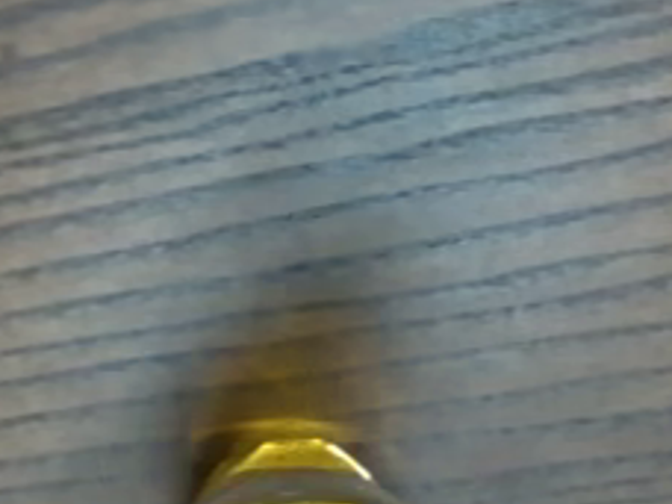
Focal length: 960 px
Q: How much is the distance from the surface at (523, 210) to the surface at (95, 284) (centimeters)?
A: I get 8.8 cm.
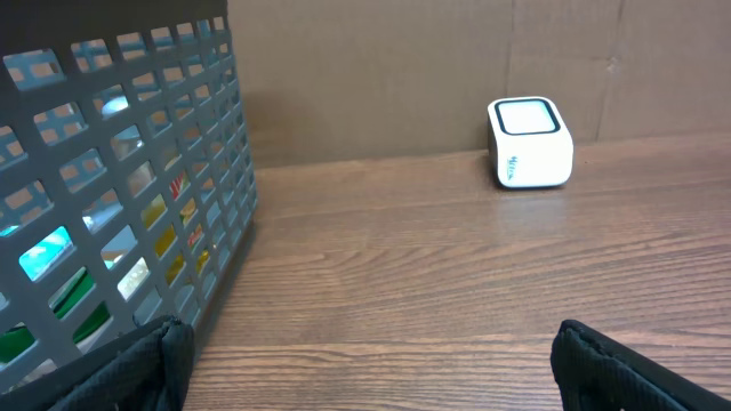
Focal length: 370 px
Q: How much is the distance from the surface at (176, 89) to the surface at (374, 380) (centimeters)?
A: I get 25.0 cm.
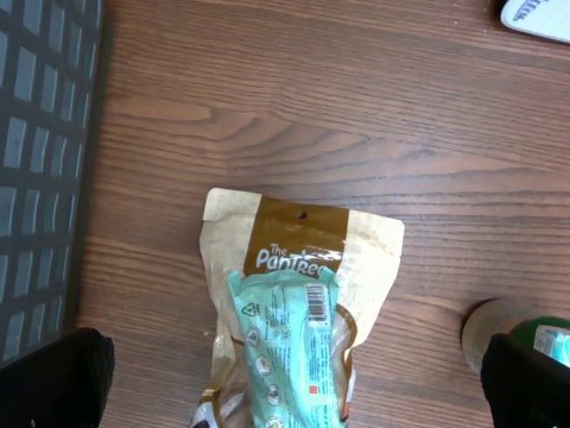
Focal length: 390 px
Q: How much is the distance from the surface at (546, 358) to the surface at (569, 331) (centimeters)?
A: I get 17.2 cm.
